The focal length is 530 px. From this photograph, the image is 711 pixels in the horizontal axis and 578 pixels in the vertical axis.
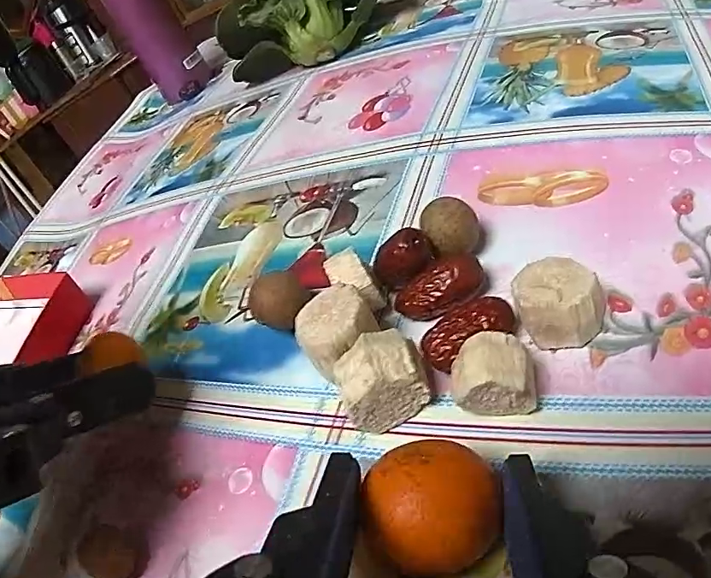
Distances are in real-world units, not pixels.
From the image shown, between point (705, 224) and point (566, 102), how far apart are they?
0.347 ft

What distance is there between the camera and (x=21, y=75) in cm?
135.5

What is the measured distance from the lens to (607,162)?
0.188 metres

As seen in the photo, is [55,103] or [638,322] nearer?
[638,322]

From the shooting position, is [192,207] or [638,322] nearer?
[638,322]

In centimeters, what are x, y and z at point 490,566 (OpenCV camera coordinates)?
(3.1, 6.7, 11.2)

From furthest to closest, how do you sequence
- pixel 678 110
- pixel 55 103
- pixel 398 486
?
pixel 55 103
pixel 678 110
pixel 398 486

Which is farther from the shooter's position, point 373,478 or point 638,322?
point 638,322

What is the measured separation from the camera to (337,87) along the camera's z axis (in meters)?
0.351

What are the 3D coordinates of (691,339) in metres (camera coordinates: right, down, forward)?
(0.095, 0.013, 0.127)

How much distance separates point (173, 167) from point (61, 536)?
28.3cm

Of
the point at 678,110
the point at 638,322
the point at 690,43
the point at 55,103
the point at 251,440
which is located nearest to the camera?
the point at 638,322

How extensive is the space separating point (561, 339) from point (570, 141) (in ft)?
0.350

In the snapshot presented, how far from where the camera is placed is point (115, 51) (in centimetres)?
144.2

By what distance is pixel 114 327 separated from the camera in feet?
0.871

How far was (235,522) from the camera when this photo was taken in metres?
0.151

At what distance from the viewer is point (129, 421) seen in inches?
8.15

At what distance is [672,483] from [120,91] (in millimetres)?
1585

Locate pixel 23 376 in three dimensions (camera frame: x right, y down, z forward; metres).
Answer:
(-0.134, 0.031, 0.178)

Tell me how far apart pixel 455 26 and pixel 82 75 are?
5.374ft

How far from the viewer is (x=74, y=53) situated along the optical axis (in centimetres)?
149.8

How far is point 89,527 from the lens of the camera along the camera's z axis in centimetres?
17.6

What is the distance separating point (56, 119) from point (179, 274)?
161.6cm
